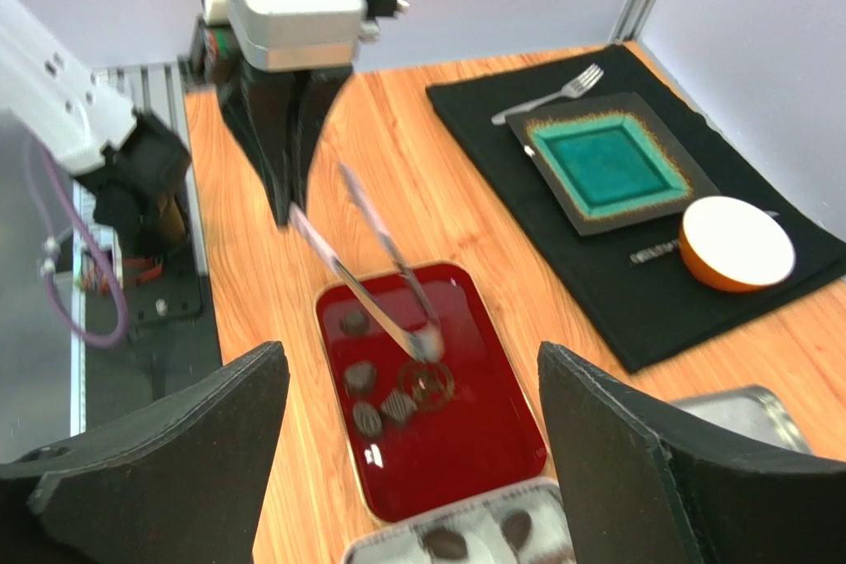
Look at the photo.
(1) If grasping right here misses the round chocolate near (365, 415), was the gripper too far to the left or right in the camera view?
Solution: right
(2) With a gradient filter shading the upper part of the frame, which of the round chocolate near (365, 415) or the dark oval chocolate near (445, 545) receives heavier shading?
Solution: the round chocolate
